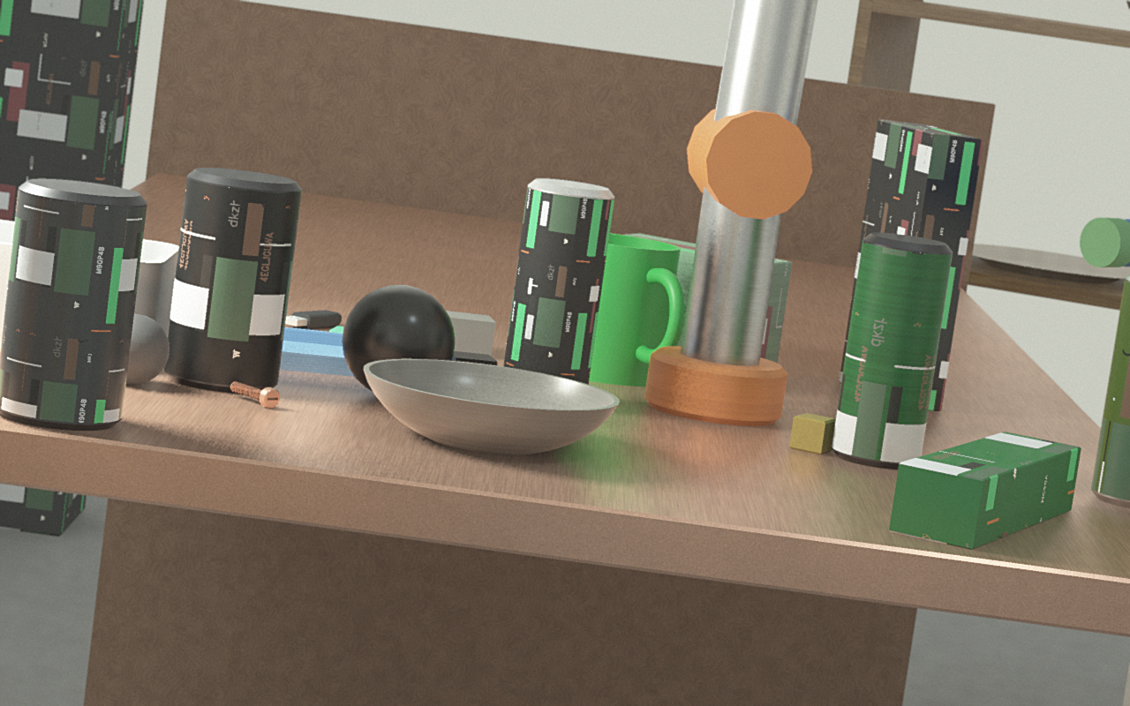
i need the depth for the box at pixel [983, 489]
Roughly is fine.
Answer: Depth: 1.6 m.
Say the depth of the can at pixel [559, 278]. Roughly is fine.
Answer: About 1.9 m from the camera.
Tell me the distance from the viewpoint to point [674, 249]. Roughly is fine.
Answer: I'd estimate 2.0 m.
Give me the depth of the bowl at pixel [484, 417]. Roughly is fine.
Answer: Around 1.7 m.
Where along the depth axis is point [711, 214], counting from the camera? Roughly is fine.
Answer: About 1.9 m from the camera.
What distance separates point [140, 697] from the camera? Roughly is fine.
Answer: The camera is 3.0 m from point [140, 697].
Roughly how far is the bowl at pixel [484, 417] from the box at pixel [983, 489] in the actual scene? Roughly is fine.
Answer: Estimated: 0.3 m.
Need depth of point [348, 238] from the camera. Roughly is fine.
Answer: Approximately 2.6 m.
